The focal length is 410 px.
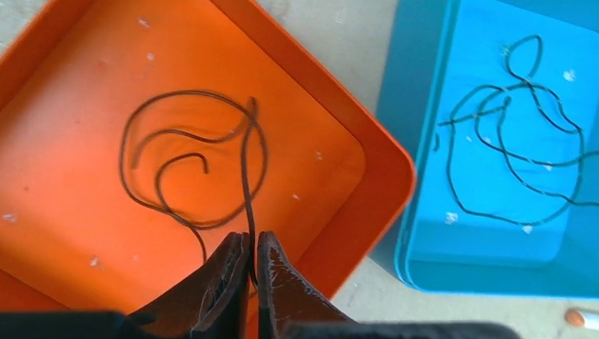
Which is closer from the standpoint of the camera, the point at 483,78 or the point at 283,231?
the point at 283,231

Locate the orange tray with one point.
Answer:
(37, 64)

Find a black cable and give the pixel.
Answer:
(523,158)

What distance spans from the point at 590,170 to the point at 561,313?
0.125 metres

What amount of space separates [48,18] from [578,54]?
1.122 feet

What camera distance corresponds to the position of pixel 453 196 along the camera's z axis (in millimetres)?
296

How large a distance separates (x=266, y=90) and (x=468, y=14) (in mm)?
145

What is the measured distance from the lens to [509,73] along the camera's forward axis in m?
0.293

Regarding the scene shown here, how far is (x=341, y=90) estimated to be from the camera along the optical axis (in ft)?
0.650

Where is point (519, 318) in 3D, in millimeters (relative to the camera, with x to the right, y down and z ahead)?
(178, 121, 340)

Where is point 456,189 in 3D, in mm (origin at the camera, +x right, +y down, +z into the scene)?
(110, 15, 296)

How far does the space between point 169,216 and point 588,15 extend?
0.988 feet

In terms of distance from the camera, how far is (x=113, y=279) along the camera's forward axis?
0.228 m

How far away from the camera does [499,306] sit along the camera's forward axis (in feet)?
1.086

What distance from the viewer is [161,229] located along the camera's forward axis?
233 mm

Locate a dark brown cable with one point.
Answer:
(192, 163)

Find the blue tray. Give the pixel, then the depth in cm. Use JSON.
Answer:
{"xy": [436, 34], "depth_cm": 21.9}

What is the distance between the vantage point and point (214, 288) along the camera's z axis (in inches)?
3.51

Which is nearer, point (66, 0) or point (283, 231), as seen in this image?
point (66, 0)

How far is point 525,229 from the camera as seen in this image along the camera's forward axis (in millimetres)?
322

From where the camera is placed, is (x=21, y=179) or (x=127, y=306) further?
(x=127, y=306)
